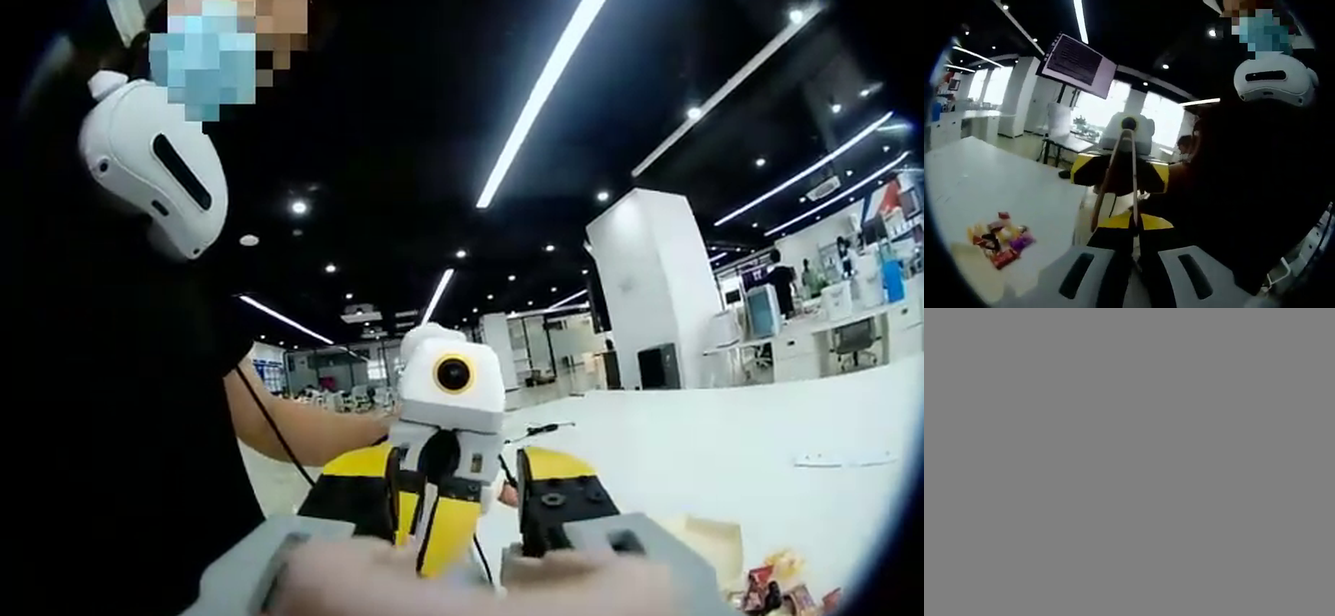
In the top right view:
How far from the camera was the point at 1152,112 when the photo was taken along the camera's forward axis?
444.6 cm

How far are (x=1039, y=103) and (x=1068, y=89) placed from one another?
4.153 ft

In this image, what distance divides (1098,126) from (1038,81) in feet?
9.753

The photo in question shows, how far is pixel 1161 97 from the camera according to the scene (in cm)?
436.7

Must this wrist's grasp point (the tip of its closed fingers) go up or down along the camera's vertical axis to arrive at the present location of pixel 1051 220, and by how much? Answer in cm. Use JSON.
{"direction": "down", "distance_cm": 16.2}

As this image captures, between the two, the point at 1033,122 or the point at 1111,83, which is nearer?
the point at 1111,83

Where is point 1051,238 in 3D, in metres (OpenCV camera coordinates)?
(-0.239, 0.236, 0.278)

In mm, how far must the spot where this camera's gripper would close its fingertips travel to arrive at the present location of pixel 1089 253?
75

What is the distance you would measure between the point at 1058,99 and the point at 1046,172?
53.0 centimetres

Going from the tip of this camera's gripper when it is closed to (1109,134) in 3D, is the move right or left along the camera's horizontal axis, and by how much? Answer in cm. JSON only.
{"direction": "left", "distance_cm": 3.3}

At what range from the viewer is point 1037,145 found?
3038mm

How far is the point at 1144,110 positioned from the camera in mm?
4391

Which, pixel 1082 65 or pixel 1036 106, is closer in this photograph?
pixel 1082 65

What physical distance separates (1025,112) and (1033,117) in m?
0.577

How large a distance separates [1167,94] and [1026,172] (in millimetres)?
4665

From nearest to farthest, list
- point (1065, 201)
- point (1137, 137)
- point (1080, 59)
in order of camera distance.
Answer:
point (1137, 137)
point (1065, 201)
point (1080, 59)

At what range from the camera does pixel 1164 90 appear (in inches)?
161.66

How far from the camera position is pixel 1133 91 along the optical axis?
4159 millimetres

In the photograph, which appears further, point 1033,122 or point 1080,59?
point 1033,122

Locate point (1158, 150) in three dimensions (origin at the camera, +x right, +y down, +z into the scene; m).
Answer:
(0.810, -0.156, 4.616)

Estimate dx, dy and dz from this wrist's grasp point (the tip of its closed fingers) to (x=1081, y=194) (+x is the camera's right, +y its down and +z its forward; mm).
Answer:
(-245, 129, 445)

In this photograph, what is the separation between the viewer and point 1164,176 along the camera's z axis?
0.095m

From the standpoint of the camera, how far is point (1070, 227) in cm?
35.5

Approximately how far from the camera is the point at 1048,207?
0.396 m

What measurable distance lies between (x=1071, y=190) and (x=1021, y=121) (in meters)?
4.275

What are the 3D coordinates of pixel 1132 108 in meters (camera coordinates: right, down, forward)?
(-0.069, -1.551, 4.303)

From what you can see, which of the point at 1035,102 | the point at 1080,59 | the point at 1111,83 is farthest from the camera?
the point at 1035,102
